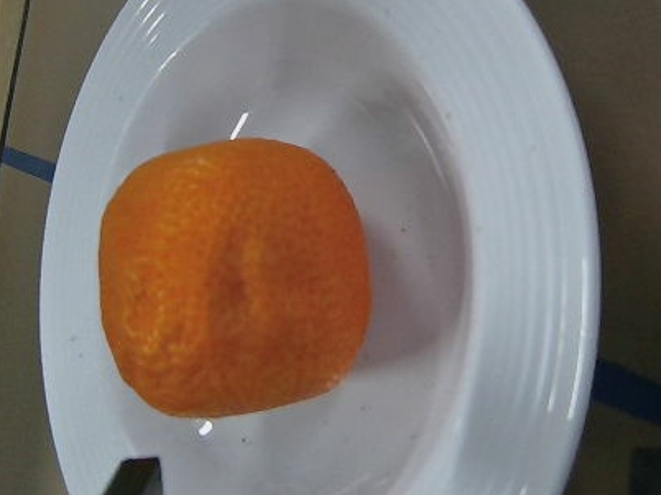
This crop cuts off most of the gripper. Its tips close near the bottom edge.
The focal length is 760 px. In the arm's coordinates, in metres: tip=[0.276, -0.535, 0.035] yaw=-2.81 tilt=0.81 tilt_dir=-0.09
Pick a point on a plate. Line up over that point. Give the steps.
Plate: pixel (326, 17)
Spot straight below the gripper: (439, 465)
Gap right in the image ≈ -0.030 m
Gap up in the image ≈ 0.117 m
Image right, in the arm's axes = (cos(yaw), sin(yaw)) = (cos(-2.81), sin(-2.81)) = (-0.946, -0.326)
Image up, in the arm's axes = (-sin(yaw), cos(yaw)) = (0.326, -0.946)
Move = gap right * image right + gap up * image up = -0.030 * (-0.946, -0.326) + 0.117 * (0.326, -0.946) = (0.067, -0.101) m
New position = tip + move = (0.276, -0.535) + (0.067, -0.101) = (0.343, -0.636) m
Distance to move = sqrt(0.067^2 + (-0.101)^2) = 0.121 m
Lined up to begin with (within 0.02 m)? 0.121 >= 0.02, so no
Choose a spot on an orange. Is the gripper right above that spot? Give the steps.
Orange: pixel (235, 260)
Spot straight below the gripper: (439, 465)
Gap right in the image ≈ -0.026 m
Gap up in the image ≈ 0.046 m
Image right, in the arm's axes = (cos(yaw), sin(yaw)) = (cos(-2.81), sin(-2.81)) = (-0.946, -0.326)
Image up, in the arm's axes = (-sin(yaw), cos(yaw)) = (0.326, -0.946)
Move = gap right * image right + gap up * image up = -0.026 * (-0.946, -0.326) + 0.046 * (0.326, -0.946) = (0.040, -0.035) m
New position = tip + move = (0.276, -0.535) + (0.040, -0.035) = (0.316, -0.570) m
Distance to move = sqrt(0.040^2 + (-0.035)^2) = 0.053 m
Lined up (within 0.02 m)? 0.053 >= 0.02, so no
